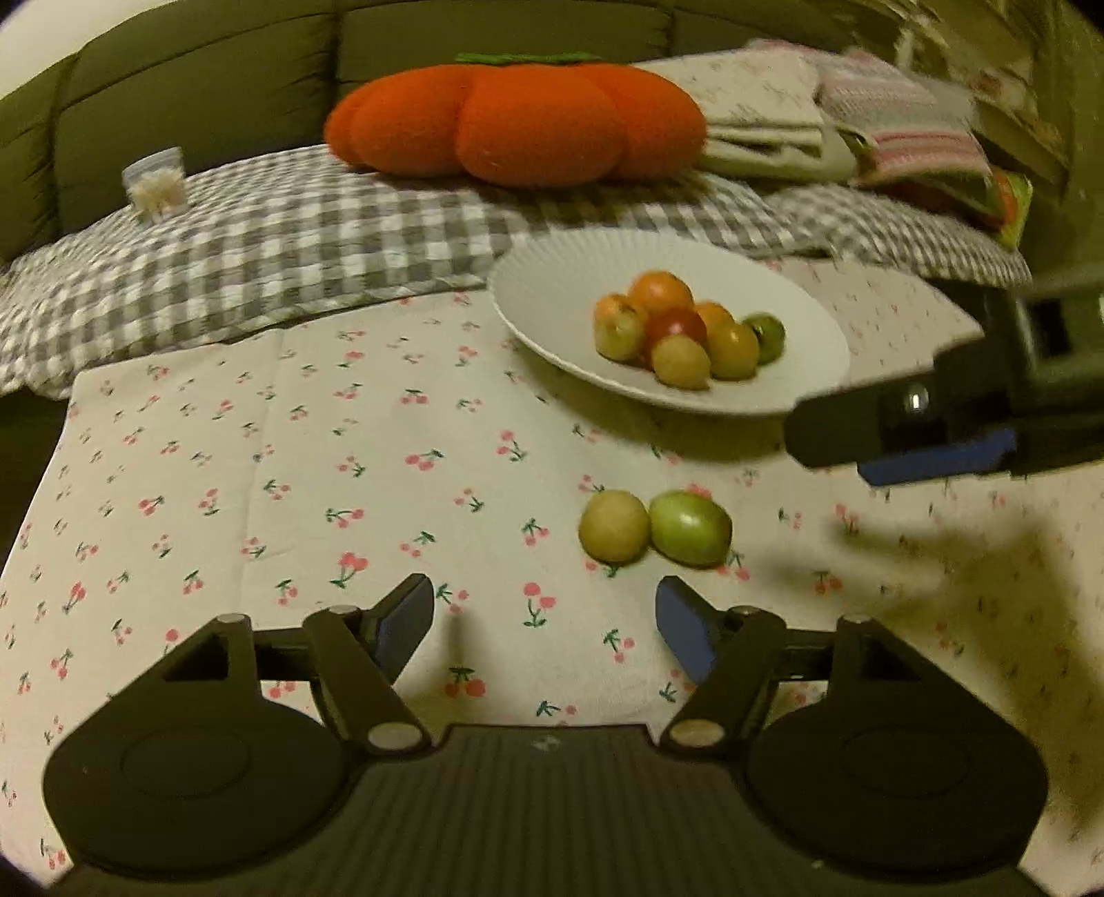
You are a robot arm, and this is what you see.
Input: Compared with the spot now at the image centre, does the cherry-print cloth at <311, 449> slip out of the picture later or earlier when the camera turns left?
Options: earlier | later
Output: later
Input: Measuring x from the photo's centre, increasing to the left, is the cherry-print cloth at <311, 449>'s horizontal error positive or negative?
Options: negative | positive
Output: positive
